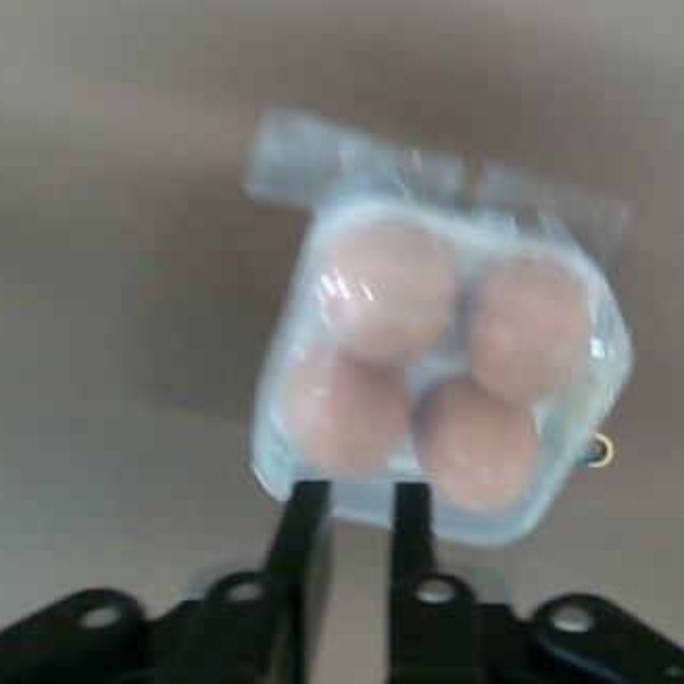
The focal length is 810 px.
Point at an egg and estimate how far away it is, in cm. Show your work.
Position in the image: (476, 441)
Opposite edges: (416, 420), (533, 476)
Size in pixels = √((533 - 416)² + (476 - 420)²) = 130 px
Physical size ≈ 4.5 cm
Distance = focal length × physical size / size in pixels = 810 × 4.5 / 130 = 28.0 cm
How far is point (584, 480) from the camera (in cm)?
34.9
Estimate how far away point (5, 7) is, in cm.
24.5
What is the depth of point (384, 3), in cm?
25.7
